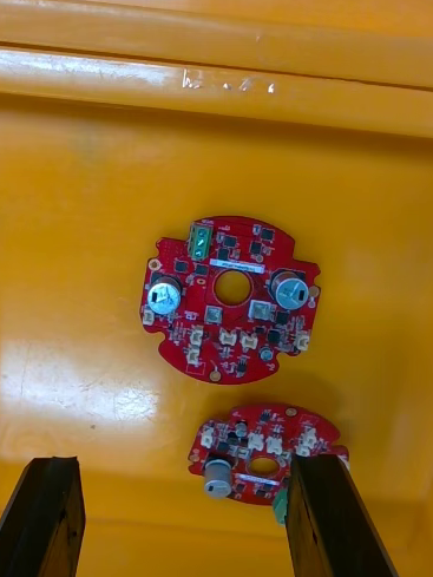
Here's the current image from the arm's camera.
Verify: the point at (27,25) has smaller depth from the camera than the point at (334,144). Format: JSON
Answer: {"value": true}
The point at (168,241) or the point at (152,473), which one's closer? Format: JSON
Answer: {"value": "point at (168,241)"}
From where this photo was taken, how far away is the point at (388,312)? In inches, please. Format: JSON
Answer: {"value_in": 10.3}
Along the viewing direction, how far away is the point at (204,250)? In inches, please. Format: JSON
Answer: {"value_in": 9.1}
